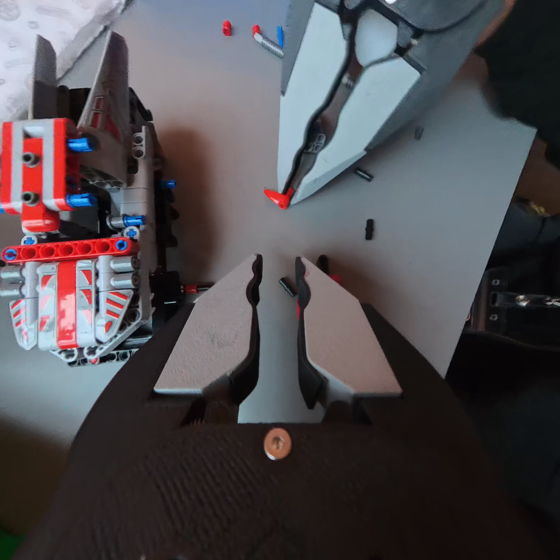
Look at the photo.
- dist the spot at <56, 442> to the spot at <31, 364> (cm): 5.6
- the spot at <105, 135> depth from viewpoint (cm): 11.4
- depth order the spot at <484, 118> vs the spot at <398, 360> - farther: spot at <484, 118>
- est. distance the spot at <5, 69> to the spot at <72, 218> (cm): 19.5
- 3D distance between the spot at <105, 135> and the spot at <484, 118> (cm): 29.3
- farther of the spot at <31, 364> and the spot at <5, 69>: spot at <5, 69>
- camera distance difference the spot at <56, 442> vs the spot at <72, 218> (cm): 3.6
